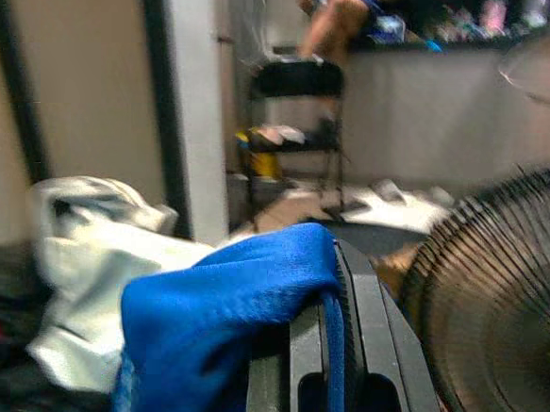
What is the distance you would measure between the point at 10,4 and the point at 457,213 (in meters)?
0.932

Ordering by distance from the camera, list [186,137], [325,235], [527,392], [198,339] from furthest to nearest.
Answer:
[186,137], [527,392], [325,235], [198,339]

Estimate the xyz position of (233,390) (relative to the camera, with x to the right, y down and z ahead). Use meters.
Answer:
(-0.008, 0.036, 0.075)

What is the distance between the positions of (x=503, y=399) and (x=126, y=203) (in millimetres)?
380

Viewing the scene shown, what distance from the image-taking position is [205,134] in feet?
3.791

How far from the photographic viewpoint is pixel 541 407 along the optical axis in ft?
1.075

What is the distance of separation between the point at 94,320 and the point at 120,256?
0.145 ft

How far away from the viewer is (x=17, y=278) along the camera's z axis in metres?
0.313

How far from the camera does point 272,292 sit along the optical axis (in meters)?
0.073

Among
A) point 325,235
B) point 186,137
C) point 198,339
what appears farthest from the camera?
point 186,137

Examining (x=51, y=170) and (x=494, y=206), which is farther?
(x=51, y=170)

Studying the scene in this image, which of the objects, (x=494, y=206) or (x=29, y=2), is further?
(x=29, y=2)

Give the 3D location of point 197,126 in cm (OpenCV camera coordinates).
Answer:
(-22.5, -23.1, 111.8)

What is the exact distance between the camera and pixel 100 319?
0.786ft

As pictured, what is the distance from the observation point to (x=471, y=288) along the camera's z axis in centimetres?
35.7

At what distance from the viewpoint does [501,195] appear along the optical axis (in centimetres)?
34.0

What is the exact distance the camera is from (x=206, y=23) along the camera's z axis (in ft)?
3.594

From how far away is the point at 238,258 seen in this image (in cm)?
9.1

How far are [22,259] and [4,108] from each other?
2.115 ft

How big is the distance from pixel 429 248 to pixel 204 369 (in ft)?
1.127

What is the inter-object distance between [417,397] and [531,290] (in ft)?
1.094

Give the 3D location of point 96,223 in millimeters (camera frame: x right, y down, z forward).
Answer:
(-135, 14, 292)
